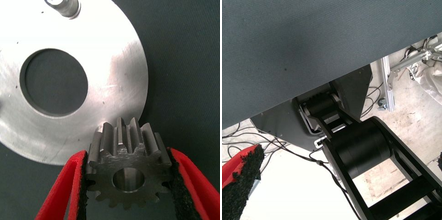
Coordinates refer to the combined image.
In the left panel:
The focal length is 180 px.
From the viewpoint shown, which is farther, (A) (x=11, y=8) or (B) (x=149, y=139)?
(A) (x=11, y=8)

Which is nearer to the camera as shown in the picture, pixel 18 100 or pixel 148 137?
pixel 148 137

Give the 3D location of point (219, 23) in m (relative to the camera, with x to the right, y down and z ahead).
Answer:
(0.071, -0.056, 0.114)

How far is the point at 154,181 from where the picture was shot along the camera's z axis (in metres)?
0.081

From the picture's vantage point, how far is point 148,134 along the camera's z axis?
0.290ft

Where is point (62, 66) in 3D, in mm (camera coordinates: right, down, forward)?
(-33, -30, 123)

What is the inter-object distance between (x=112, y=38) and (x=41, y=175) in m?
0.125

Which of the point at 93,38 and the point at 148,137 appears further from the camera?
the point at 93,38

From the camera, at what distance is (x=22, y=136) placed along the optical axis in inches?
5.27

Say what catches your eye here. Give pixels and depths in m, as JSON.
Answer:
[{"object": "gear", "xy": [127, 166], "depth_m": 0.078}]

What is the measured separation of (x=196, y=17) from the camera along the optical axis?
0.113 metres

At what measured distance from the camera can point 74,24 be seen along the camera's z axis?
0.361 feet

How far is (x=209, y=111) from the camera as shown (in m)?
0.131

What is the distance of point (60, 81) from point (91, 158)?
0.228 ft

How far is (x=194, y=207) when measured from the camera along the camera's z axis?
60mm

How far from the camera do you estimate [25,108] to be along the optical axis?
12.8 centimetres

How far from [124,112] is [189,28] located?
0.070 m

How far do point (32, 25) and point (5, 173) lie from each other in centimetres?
12.4
